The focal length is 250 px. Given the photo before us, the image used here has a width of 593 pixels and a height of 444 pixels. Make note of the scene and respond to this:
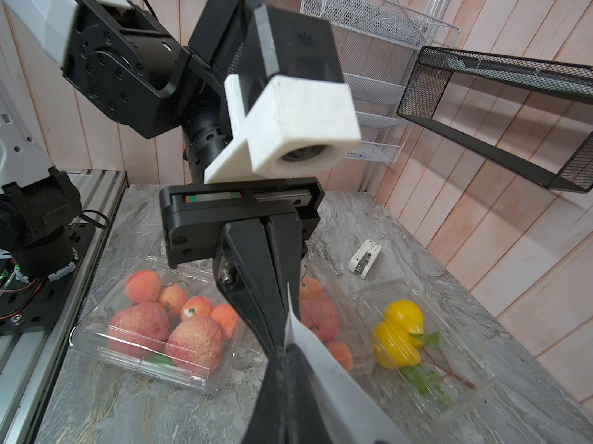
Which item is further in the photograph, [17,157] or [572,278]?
[572,278]

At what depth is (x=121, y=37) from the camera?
0.500ft

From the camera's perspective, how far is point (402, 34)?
554mm

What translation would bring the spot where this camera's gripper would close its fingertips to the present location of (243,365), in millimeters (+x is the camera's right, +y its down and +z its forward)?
(-68, 128, 234)

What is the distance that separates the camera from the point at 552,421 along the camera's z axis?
37.3cm

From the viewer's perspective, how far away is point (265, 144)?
8.2 cm

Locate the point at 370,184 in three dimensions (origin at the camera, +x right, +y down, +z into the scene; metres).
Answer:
(0.255, -0.121, 0.872)

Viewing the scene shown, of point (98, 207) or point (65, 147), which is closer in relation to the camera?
point (98, 207)

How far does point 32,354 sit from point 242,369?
0.247 metres

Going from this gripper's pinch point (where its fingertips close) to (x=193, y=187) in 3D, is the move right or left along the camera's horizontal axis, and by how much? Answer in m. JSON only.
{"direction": "left", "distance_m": 0.054}

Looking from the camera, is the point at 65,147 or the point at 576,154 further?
the point at 65,147

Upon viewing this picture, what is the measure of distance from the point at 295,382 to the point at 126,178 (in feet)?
2.390

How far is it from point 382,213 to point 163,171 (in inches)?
24.78

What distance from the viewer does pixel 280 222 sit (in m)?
0.145

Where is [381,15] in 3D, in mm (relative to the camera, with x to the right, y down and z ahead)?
(174, -393, 509)

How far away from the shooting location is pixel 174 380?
0.261 m

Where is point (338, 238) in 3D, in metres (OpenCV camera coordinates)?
(0.099, 0.036, 0.607)

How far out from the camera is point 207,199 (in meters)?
0.136

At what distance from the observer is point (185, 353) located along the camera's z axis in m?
0.269

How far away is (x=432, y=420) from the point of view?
0.333 meters

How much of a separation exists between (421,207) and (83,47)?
0.725m

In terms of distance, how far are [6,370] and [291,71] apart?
1.393ft

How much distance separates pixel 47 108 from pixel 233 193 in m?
0.661

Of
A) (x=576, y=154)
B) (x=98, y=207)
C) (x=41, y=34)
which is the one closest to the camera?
(x=41, y=34)

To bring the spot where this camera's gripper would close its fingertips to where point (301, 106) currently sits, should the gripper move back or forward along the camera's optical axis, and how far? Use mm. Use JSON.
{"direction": "back", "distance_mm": 17}

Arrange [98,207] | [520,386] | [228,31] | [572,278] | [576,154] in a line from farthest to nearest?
[98,207], [572,278], [520,386], [576,154], [228,31]

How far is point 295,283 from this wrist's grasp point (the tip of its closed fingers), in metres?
0.043
